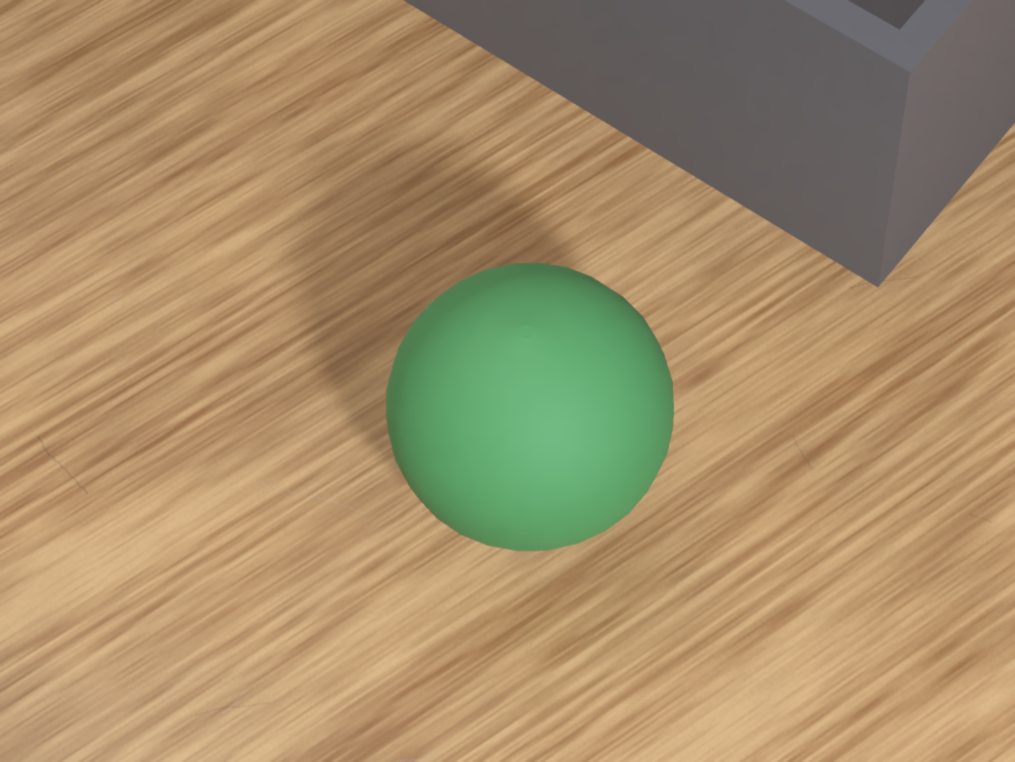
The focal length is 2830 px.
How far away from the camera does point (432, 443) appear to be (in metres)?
0.54

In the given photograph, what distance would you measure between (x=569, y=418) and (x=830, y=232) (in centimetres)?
9.7

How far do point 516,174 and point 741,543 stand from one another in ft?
0.34

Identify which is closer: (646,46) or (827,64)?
(827,64)

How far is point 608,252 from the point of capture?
60.9cm

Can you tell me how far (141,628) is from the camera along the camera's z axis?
0.57 m

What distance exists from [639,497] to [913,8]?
0.15 metres

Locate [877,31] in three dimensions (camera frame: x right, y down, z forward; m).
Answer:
(0.071, -0.067, 0.542)

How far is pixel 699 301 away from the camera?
0.60 m

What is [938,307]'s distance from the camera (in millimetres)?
599

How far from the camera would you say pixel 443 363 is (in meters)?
0.54

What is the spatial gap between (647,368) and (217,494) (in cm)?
9.9

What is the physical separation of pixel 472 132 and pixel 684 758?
0.510 ft

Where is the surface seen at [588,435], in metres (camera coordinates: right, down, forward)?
(0.015, 0.010, 0.531)

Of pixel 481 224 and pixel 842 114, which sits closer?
pixel 842 114

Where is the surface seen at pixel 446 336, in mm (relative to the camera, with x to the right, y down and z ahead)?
(-12, -8, 538)

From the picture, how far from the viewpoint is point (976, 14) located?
1.813 ft

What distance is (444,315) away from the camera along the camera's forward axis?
54.3 cm

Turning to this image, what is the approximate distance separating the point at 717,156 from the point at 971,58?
0.06 m

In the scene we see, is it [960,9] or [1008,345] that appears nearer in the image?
[960,9]

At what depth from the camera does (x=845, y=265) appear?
604 millimetres
